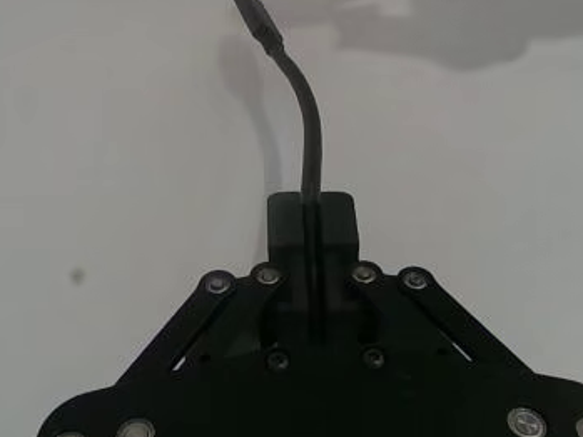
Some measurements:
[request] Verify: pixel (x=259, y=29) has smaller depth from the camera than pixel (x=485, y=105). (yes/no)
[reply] no
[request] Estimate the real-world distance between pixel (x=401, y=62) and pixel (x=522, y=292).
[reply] 11cm
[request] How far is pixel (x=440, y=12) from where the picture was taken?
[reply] 27cm
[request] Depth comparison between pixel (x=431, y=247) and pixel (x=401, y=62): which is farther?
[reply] pixel (x=401, y=62)
